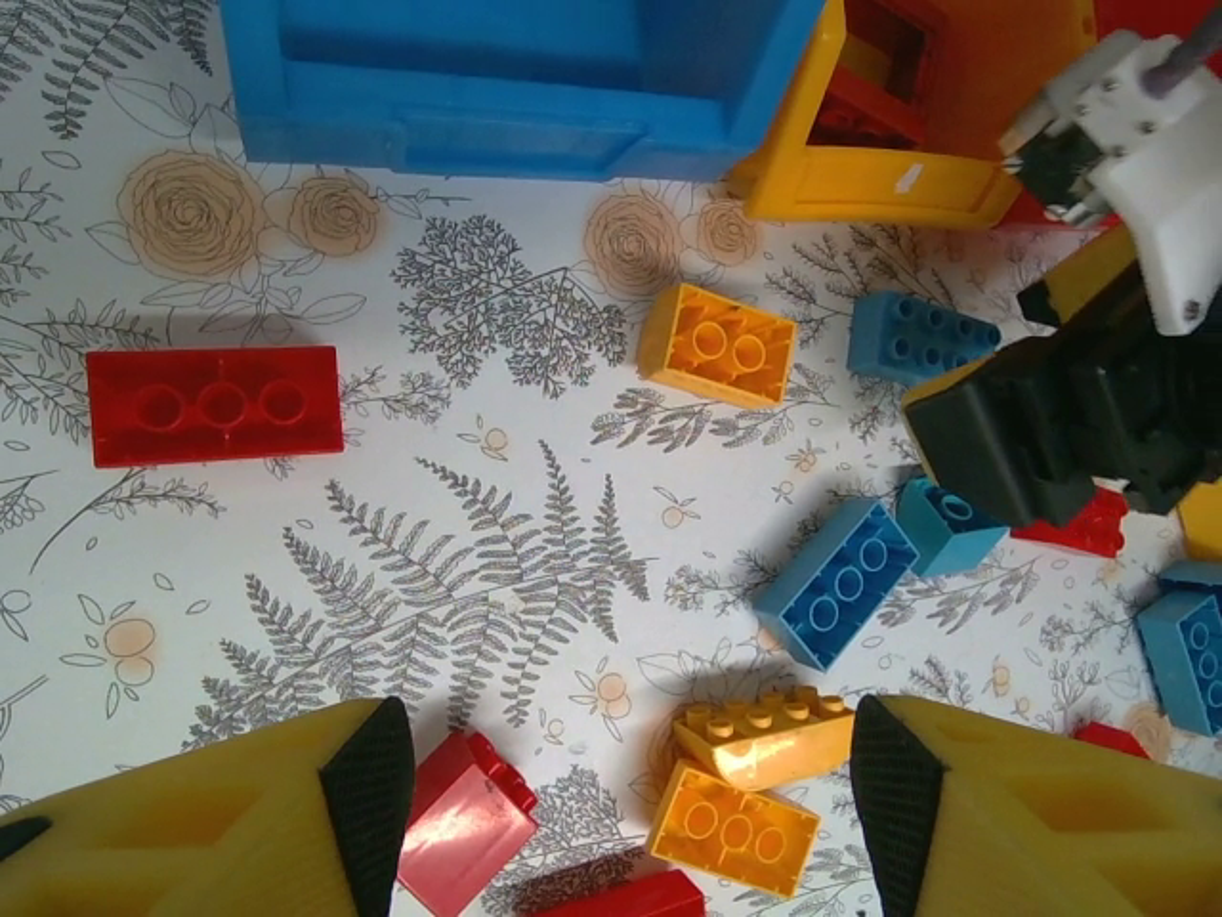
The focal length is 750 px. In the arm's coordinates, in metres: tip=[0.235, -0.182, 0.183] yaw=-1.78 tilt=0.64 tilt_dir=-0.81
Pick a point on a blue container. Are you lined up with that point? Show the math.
Blue container: pixel (631, 104)
Where the gripper would land if lowered vertically: (432, 594)
Gap right in the image ≈ 0.048 m
Gap up in the image ≈ 0.148 m
Image right, in the arm's axes = (cos(yaw), sin(yaw)) = (cos(-1.78), sin(-1.78)) = (-0.208, -0.978)
Image up, in the arm's axes = (-sin(yaw), cos(yaw)) = (0.978, -0.208)
Move = gap right × image right + gap up × image up = 0.048 × (-0.208, -0.978) + 0.148 × (0.978, -0.208) = (0.135, -0.078) m
Goal = tip + move = (0.235, -0.182) + (0.135, -0.078) = (0.370, -0.260) m
Distance to move = √(0.135² + (-0.078)²) = 0.156 m
Lined up (within 0.02 m)? 0.156 ≥ 0.02, so no
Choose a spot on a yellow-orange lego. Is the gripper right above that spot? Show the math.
Yellow-orange lego: pixel (718, 348)
Where the gripper would land if lowered vertically: (432, 594)
Gap right in the image ≈ 0.093 m
Gap up in the image ≈ 0.083 m
Image right, in the arm's axes = (cos(yaw), sin(yaw)) = (cos(-1.78), sin(-1.78)) = (-0.208, -0.978)
Image up, in the arm's axes = (-sin(yaw), cos(yaw)) = (0.978, -0.208)
Move = gap right × image right + gap up × image up = 0.093 × (-0.208, -0.978) + 0.083 × (0.978, -0.208) = (0.062, -0.108) m
Goal = tip + move = (0.235, -0.182) + (0.062, -0.108) = (0.297, -0.290) m
Distance to move = √(0.062² + (-0.108)²) = 0.125 m
Lined up (within 0.02 m)? 0.125 ≥ 0.02, so no
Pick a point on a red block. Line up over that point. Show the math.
Red block: pixel (163, 405)
Where the gripper would land if lowered vertically: (432, 594)
Gap right in the image ≈ -0.078 m
Gap up in the image ≈ 0.058 m
Image right, in the arm's axes = (cos(yaw), sin(yaw)) = (cos(-1.78), sin(-1.78)) = (-0.208, -0.978)
Image up, in the arm's axes = (-sin(yaw), cos(yaw)) = (0.978, -0.208)
Move = gap right × image right + gap up × image up = -0.078 × (-0.208, -0.978) + 0.058 × (0.978, -0.208) = (0.073, 0.064) m
Goal = tip + move = (0.235, -0.182) + (0.073, 0.064) = (0.308, -0.118) m
Distance to move = √(0.073² + 0.064²) = 0.097 m
Lined up before the move (within 0.02 m)? 0.097 ≥ 0.02, so no
